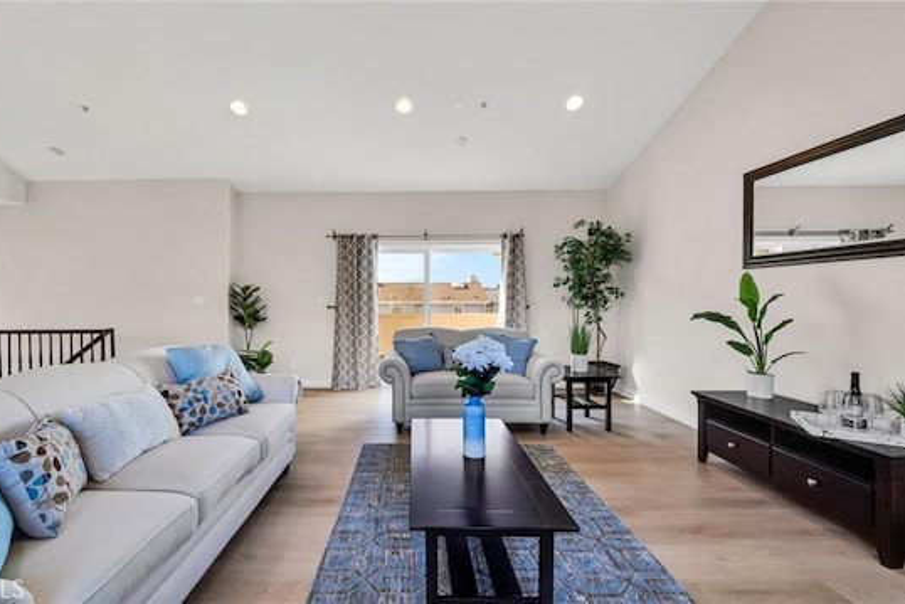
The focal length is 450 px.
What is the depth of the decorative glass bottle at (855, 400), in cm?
242.4
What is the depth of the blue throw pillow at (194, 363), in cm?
295.5
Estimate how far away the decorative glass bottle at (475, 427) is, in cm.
222.3
